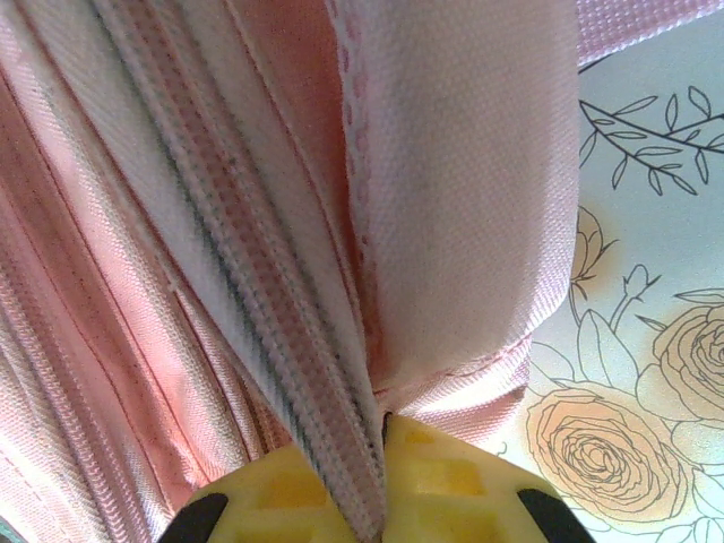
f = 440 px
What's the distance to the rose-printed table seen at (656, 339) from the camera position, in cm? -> It's roughly 9.6 centimeters from the lens.
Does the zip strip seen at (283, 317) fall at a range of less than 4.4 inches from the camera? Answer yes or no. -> yes
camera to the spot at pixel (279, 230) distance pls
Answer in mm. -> 62 millimeters, roughly.
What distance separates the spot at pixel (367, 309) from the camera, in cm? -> About 7.9 centimeters.
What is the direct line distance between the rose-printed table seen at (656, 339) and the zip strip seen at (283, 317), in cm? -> Somewhere around 8.3 centimeters.
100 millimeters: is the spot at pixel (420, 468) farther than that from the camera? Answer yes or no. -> no
